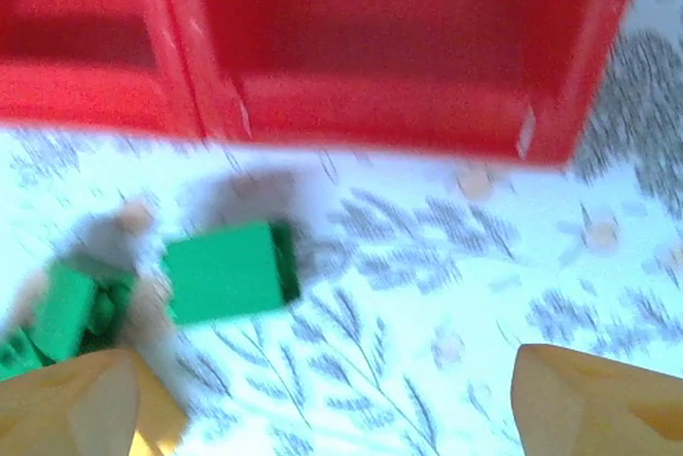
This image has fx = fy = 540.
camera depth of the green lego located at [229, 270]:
183 mm
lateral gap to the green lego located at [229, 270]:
31 mm to the left
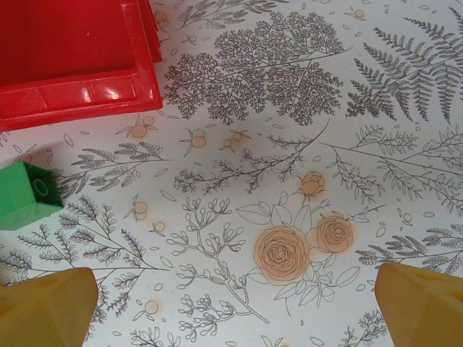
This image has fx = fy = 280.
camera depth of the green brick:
179 mm
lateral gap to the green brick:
134 mm to the left
